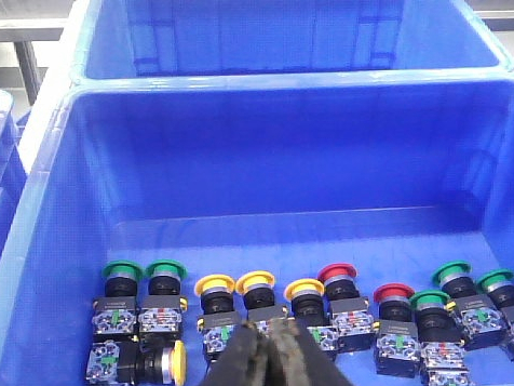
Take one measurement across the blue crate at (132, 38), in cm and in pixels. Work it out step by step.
True size ≈ 42.6 cm
Edge pixels: (79, 42), (498, 42)
Size in pixels = 498 - 79 = 419 px
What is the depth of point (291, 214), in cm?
58.7
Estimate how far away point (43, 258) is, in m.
0.359
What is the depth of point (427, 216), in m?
0.591
